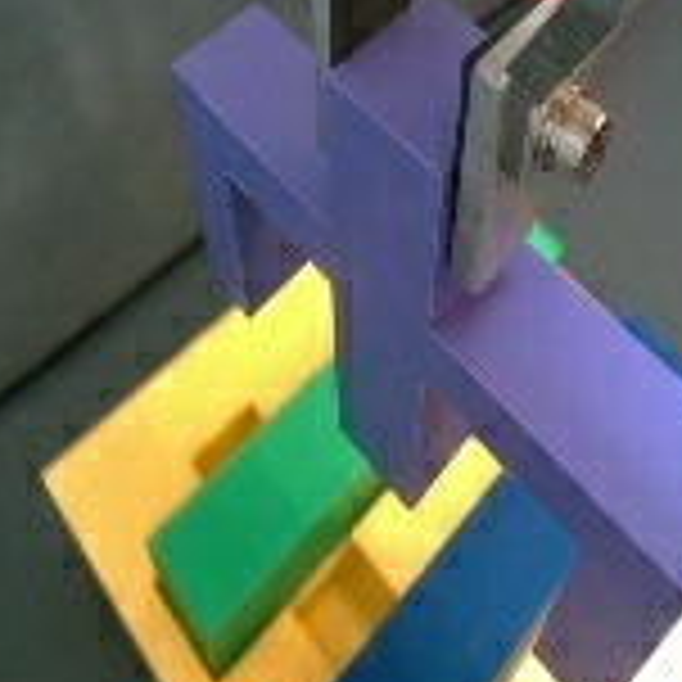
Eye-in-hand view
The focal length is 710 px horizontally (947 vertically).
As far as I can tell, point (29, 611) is 12.7 inches from the camera.
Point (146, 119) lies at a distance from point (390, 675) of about 10.5 inches.
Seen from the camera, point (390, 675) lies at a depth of 9.2 inches.
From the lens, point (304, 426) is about 10.9 inches away.
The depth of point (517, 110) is 4.2 inches.
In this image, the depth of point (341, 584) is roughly 11.7 inches.
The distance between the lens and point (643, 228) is 17.4 inches.
